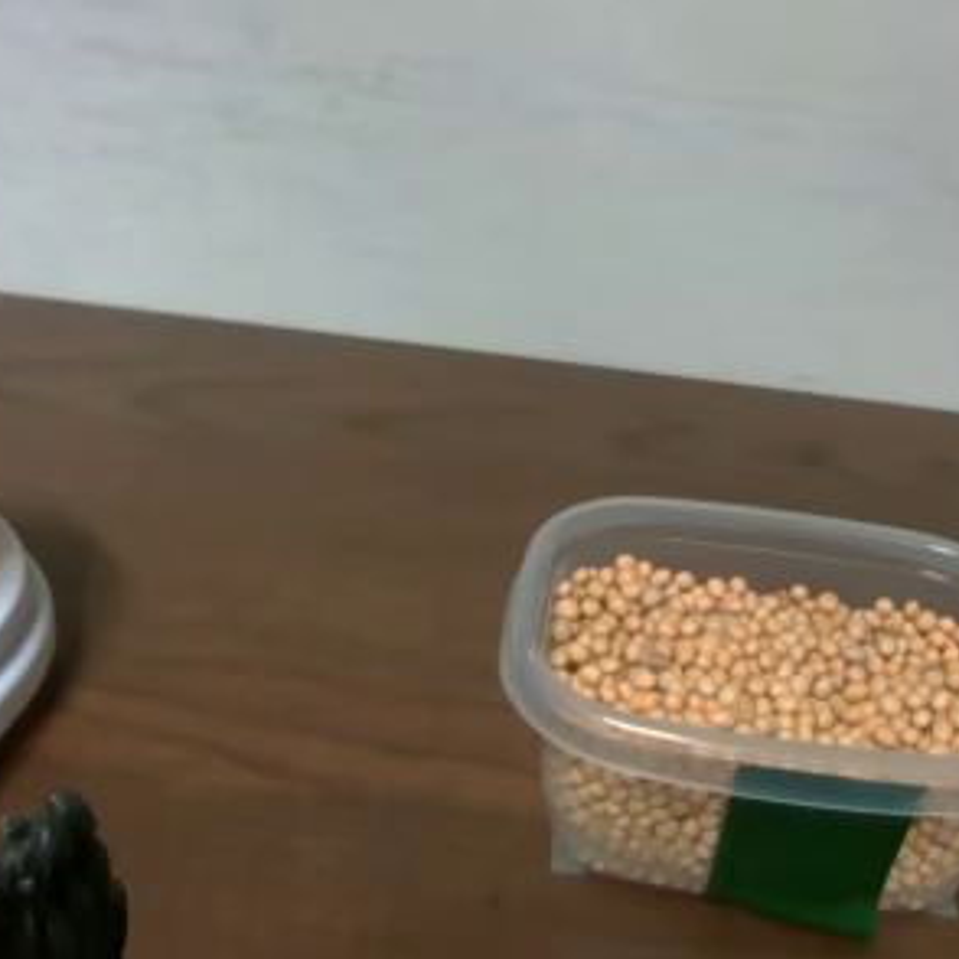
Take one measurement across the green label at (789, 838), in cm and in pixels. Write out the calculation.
True size ≈ 4.5 cm
Edges: (726, 823), (891, 864)
Size in pixels = √((891 − 726)² + (864 − 823)²) = 170 px
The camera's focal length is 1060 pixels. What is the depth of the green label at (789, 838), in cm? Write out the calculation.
Depth = focal length × true size ÷ size in pixels = 1060 × 4.5 ÷ 170 = 28.1 cm
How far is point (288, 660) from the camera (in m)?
0.369
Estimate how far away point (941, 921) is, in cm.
30.4
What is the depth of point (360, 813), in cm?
31.4
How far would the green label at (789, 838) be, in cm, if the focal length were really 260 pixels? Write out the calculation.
Depth = focal length × true size ÷ size in pixels = 260 × 4.5 ÷ 170 = 6.9 cm
